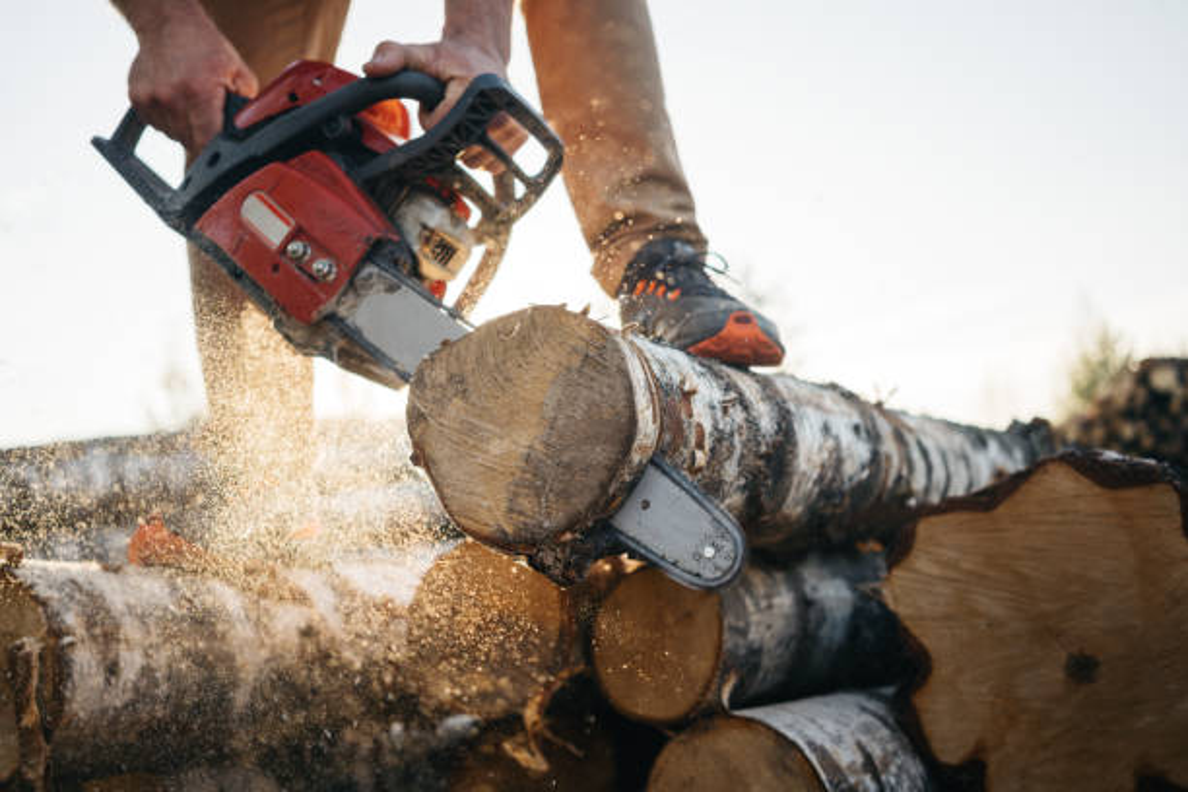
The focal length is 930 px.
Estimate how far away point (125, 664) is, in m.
0.649
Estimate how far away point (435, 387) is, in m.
0.664
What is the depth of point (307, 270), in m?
0.932
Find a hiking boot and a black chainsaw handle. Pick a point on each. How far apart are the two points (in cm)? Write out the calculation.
Hiking boot: at (693, 307), depth: about 90.3 cm
Black chainsaw handle: at (247, 144), depth: about 97.3 cm
Offset across the image: about 49.1 cm
Depth offset = 97.3 - 90.3 = 7.0 cm
Straight-line distance = sqrt(offset across the image^2 + depth offset^2) = sqrt(49.1^2 + 7.0^2) = 49.6 cm
